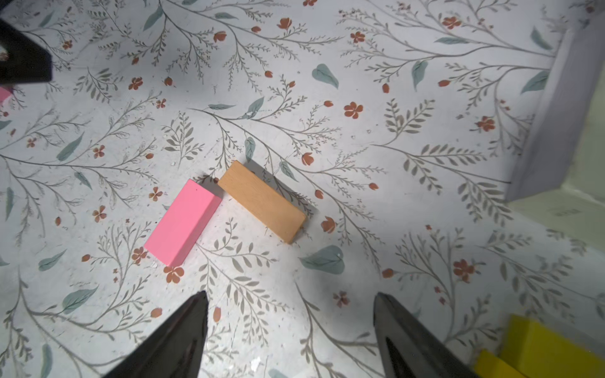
What would you say the width of the pink block @ (173, 238) is?

That'd be about 32 millimeters.

Estimate the real-world distance between the pink block @ (173, 238) and the yellow block @ (540, 353).

The distance is about 243 millimeters.

